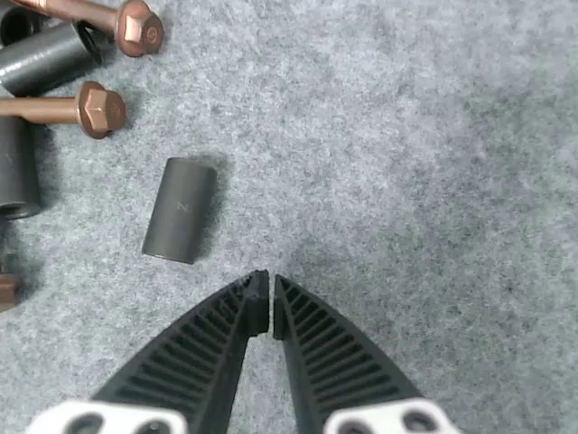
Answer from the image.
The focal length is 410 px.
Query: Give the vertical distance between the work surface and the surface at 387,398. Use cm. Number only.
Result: 5.9
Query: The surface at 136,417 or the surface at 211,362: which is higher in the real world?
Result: surface at 136,417
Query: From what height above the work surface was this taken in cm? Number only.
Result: 14.7
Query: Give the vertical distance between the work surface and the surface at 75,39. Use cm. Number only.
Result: 1.6
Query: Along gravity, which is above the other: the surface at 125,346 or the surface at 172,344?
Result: surface at 172,344
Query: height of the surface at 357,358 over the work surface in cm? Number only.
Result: 4.8
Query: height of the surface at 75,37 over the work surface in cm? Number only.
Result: 1.6
